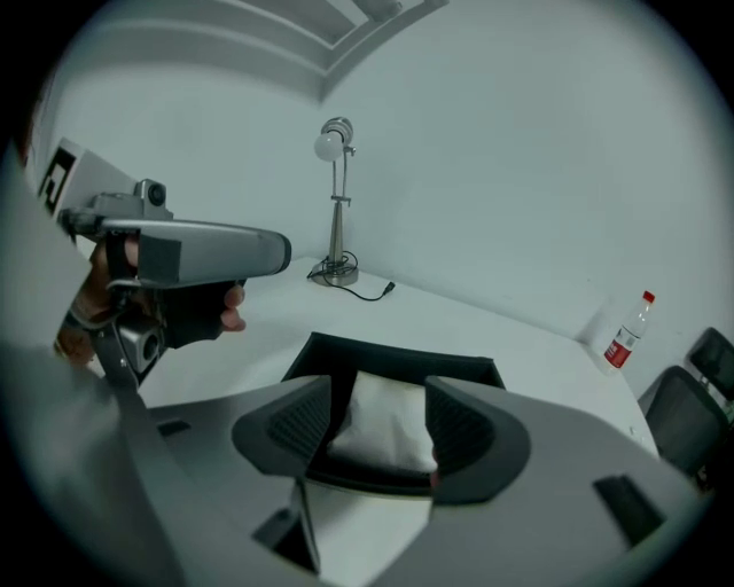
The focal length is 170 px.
Q1. What's the additional depth of the point at x=369, y=425 compared with the point at x=226, y=279? [m]
A1. about 0.060 meters

Q2. What's farther from the viewpoint: the point at x=518, y=258 or the point at x=375, y=187?
A2. the point at x=375, y=187

Q3. What's the range from the camera to the point at x=305, y=276? [m]
A3. about 0.546 meters

Q4. Does the point at x=395, y=408 lie beyond 0.09 meters of the camera? Answer yes or no.
A4. yes

Q5. Guess how far the point at x=513, y=396 is from the lens. [m]
A5. about 0.066 meters

